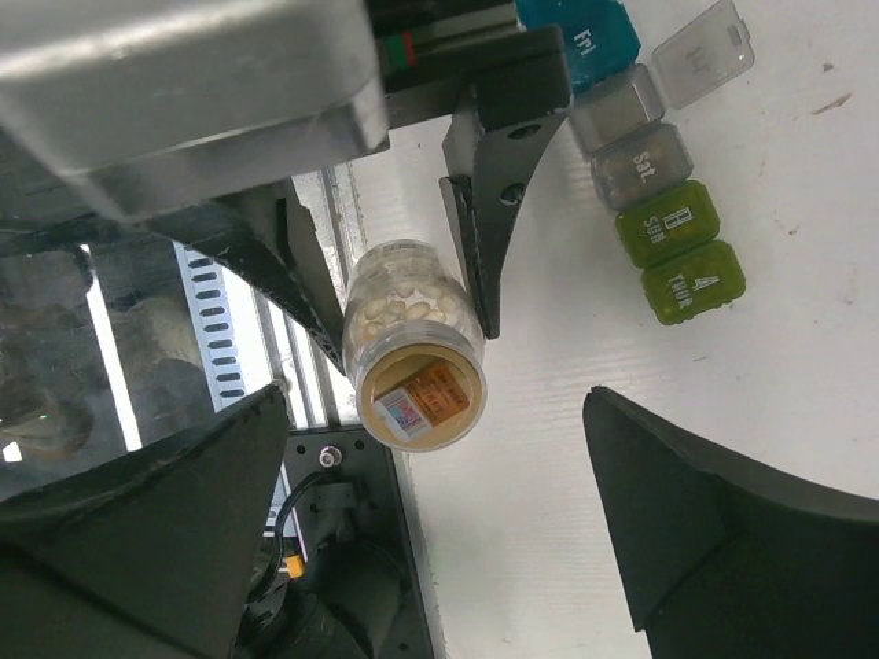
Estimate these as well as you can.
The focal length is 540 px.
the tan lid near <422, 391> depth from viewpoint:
0.16m
